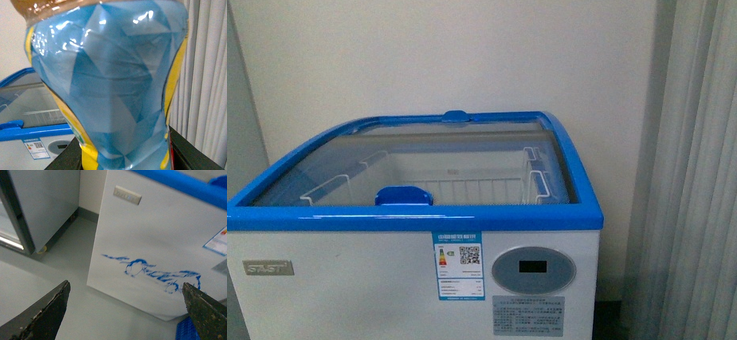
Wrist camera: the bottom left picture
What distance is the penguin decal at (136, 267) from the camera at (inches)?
21.5 in

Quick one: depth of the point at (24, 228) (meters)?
0.670 m

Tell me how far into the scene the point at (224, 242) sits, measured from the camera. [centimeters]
35.2 cm

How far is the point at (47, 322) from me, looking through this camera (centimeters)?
7.3 cm

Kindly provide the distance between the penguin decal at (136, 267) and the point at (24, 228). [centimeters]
56.1 cm

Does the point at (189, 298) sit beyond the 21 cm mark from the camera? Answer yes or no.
no

